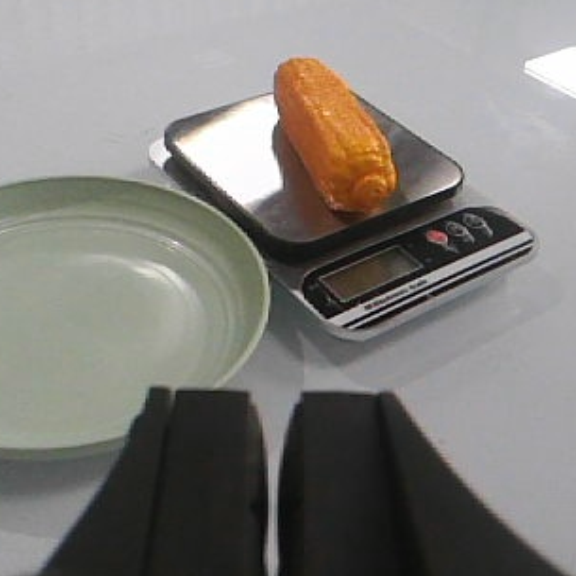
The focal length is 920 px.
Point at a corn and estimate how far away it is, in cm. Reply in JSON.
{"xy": [335, 135], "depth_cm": 48.3}
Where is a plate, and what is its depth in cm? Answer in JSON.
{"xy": [12, 327], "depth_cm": 45.2}
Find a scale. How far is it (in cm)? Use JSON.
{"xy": [376, 271], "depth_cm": 47.8}
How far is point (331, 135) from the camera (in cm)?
48.4
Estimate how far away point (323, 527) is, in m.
0.089
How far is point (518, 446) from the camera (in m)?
0.422
